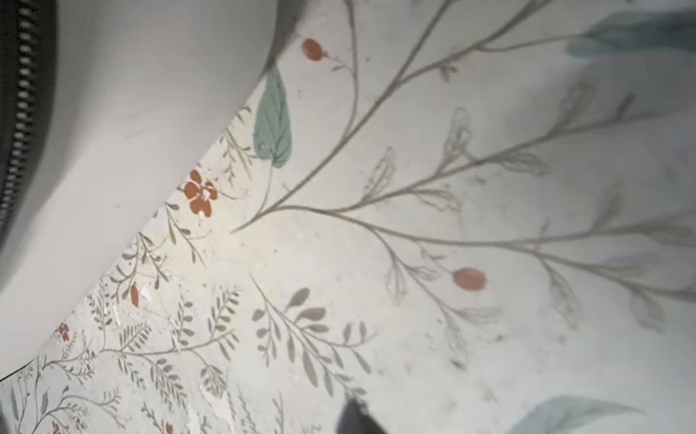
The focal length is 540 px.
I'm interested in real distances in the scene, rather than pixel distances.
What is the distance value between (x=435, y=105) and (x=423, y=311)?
0.052m

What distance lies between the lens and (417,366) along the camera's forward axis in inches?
6.59

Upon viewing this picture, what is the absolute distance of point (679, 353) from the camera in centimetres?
13.1

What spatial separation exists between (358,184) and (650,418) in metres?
0.075

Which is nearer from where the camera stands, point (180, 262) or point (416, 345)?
point (416, 345)

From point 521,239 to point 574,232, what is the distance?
11 millimetres

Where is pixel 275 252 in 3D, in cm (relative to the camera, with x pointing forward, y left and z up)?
(18.9, 2.6, -1.1)

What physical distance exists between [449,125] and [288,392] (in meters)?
0.108

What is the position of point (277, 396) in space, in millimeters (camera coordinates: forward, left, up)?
(206, 27, -60)

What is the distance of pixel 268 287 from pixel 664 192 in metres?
0.114

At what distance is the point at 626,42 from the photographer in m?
0.121

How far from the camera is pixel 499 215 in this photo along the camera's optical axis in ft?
0.471

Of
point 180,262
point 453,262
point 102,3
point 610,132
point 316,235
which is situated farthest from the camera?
point 180,262

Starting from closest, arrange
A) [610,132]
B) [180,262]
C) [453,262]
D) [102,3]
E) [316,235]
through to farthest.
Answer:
[102,3] < [610,132] < [453,262] < [316,235] < [180,262]

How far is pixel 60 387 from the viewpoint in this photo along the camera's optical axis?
0.338 m

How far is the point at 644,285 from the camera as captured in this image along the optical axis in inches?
5.17

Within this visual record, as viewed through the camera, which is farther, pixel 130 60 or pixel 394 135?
pixel 394 135

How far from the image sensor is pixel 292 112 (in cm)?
17.1

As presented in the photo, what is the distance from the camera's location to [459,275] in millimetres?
153

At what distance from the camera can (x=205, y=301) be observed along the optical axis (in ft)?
0.718

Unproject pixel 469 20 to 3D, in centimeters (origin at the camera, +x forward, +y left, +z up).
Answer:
(13.5, -2.6, 4.3)

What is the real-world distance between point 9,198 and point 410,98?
101 mm

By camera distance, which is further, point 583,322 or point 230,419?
point 230,419
